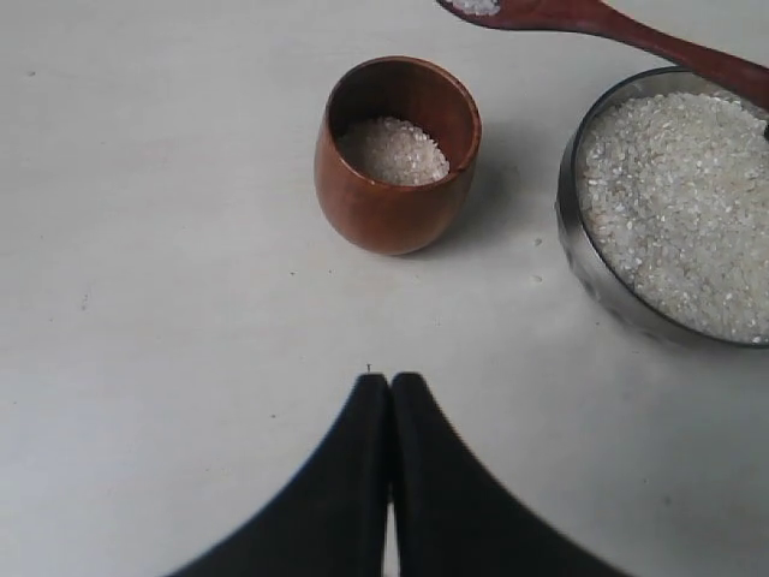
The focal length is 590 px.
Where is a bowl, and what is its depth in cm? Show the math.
Location: (388, 219)
Opposite edges: (374, 252), (417, 59)
Span in pixels = √((417 - 374)² + (252 - 59)²) = 198 px
Actual span ≈ 9.1 cm
Distance from the camera = focal length · actual span / span in pixels = 590 · 9.1 / 198 = 27.1 cm
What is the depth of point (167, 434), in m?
0.270
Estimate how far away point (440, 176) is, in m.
0.292
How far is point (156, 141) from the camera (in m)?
0.326
